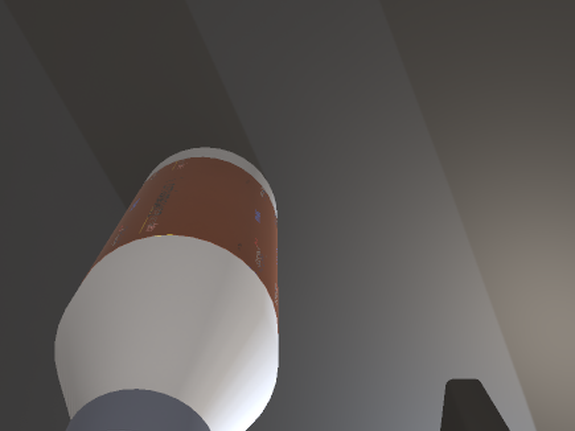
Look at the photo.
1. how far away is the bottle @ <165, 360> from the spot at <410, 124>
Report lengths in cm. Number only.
15.4
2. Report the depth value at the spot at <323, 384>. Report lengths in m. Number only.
0.296
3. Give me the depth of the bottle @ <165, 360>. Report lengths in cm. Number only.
13.9
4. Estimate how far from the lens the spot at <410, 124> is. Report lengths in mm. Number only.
261
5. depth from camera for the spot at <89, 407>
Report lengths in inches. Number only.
5.0
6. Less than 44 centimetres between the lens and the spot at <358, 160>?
yes
